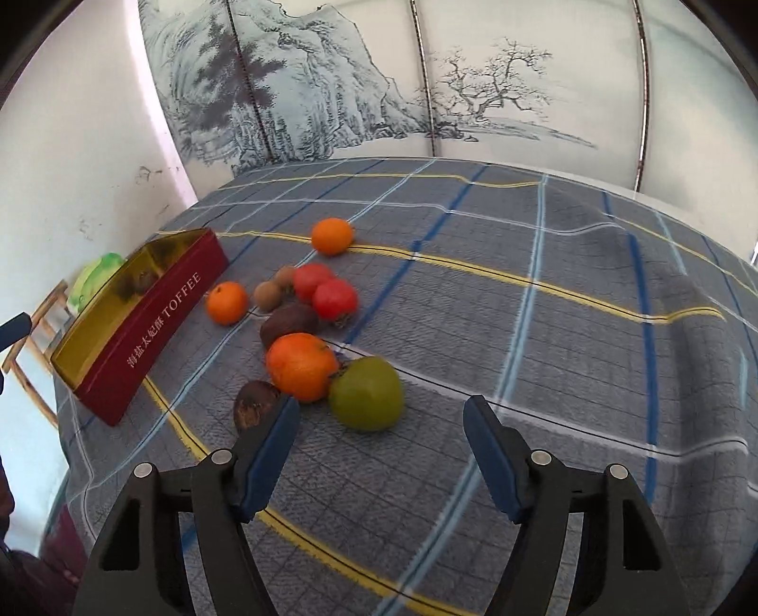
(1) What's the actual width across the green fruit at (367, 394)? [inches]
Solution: Approx. 1.4 in
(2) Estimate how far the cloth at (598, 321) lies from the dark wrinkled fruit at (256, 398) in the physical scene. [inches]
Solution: Approx. 9.0 in
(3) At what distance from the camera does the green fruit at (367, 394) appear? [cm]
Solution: Approx. 13.0 cm
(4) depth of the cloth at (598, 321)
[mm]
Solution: Approx. 168 mm
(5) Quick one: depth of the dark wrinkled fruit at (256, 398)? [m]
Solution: Approx. 0.142 m
